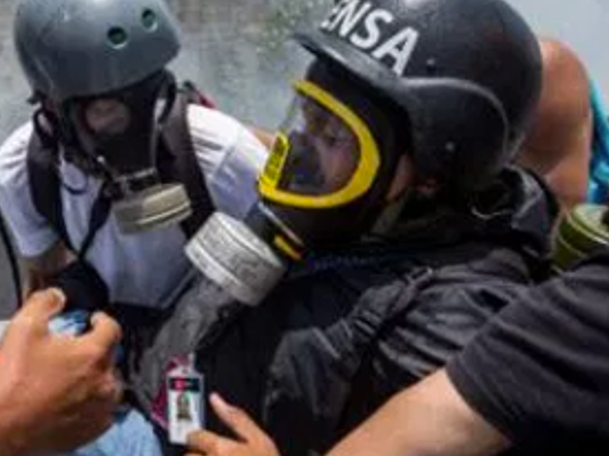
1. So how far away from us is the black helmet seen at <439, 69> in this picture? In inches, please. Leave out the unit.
40.0
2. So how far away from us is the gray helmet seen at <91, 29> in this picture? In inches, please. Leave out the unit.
62.5
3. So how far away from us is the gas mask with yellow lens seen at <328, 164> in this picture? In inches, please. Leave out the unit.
41.5
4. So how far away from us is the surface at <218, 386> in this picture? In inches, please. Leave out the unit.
41.6
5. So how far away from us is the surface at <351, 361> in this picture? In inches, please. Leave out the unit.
37.6
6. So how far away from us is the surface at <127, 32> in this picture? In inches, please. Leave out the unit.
63.0
